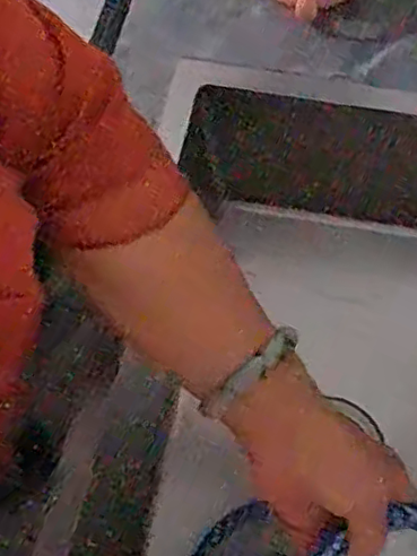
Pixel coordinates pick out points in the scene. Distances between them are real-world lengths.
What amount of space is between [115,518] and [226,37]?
458mm

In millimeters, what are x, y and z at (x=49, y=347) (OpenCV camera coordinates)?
(-87, 38, 379)

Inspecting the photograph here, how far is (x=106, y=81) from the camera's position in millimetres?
323

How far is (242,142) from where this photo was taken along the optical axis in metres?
0.604

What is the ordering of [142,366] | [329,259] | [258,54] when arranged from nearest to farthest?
1. [142,366]
2. [258,54]
3. [329,259]

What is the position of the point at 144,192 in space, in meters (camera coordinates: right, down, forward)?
(-0.033, -0.044, 0.342)

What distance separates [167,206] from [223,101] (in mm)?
269

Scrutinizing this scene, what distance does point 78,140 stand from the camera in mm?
335

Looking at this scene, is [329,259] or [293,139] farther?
[329,259]

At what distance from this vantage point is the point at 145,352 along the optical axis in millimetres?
375

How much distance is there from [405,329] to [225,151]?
261mm

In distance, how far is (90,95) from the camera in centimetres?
32.5

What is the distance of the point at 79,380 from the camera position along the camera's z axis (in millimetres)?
383

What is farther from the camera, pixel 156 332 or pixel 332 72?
pixel 332 72

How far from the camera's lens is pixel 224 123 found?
0.596m

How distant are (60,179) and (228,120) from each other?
282mm

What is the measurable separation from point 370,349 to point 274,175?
0.219 meters

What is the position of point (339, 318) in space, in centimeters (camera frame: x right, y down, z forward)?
(14.2, 4.3, 71.1)

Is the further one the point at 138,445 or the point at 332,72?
the point at 332,72

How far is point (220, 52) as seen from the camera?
63.6 cm

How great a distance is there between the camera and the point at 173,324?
36.8 centimetres

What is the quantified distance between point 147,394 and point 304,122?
0.990 ft

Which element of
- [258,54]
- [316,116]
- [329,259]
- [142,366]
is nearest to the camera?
[142,366]
